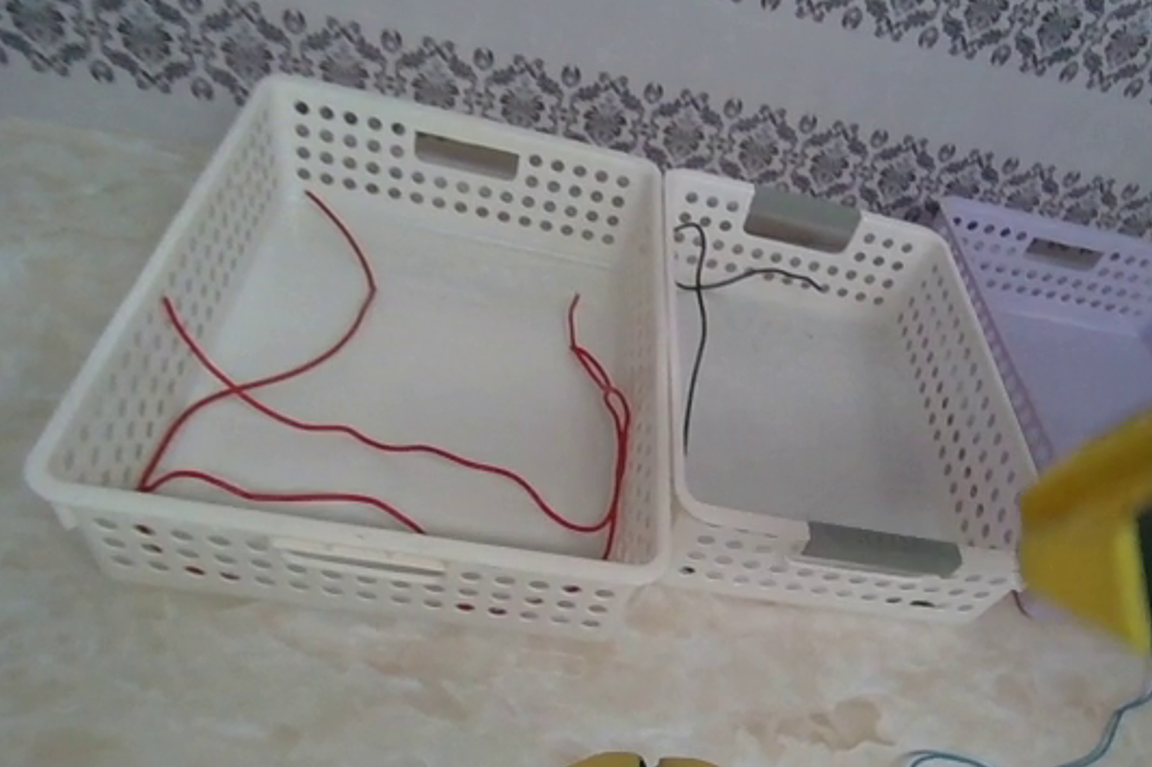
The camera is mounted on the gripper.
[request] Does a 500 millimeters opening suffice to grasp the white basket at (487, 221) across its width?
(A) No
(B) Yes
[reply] (B) Yes
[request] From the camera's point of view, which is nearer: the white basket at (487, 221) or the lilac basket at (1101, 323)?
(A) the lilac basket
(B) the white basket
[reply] (B) the white basket
